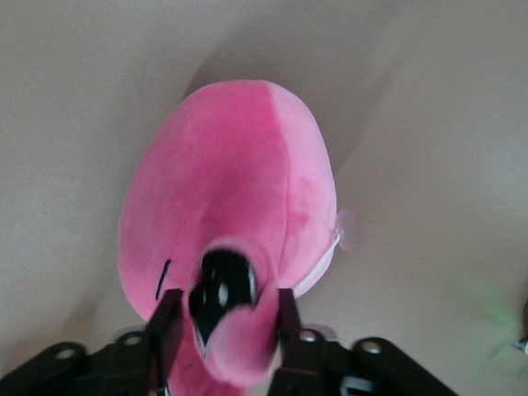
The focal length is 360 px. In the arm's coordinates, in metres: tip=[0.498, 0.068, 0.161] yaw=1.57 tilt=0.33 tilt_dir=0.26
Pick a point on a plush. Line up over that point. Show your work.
Plush: at (232, 222)
Going straight down, the gripper lands at: (229, 306)
Error right in the picture ≈ 0.004 m
Error up in the picture ≈ 0.026 m
Picture right, in the arm's axes = (cos(yaw), sin(yaw)) = (cos(1.57), sin(1.57)) = (0.001, 1.000)
Picture up, in the arm's axes = (-sin(yaw), cos(yaw)) = (-1.000, 0.001)
Move = error right * picture right + error up * picture up = 0.004 * (0.001, 1.000) + 0.026 * (-1.000, 0.001) = (-0.026, 0.004) m
Goal = tip + move = (0.498, 0.068) + (-0.026, 0.004) = (0.472, 0.072) m
Length of the move = sqrt((-0.026)^2 + 0.004^2) = 0.026 m
Lined up already (within 0.02 m)? 0.026 >= 0.02, so no
